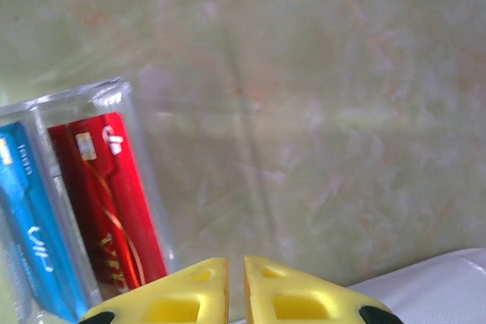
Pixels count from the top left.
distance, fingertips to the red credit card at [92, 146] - 7.4 centimeters
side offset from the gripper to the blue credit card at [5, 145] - 9.2 centimeters to the left
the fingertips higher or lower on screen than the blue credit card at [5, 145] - lower
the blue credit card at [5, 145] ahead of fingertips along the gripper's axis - 5.3 centimeters
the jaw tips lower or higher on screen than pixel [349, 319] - higher
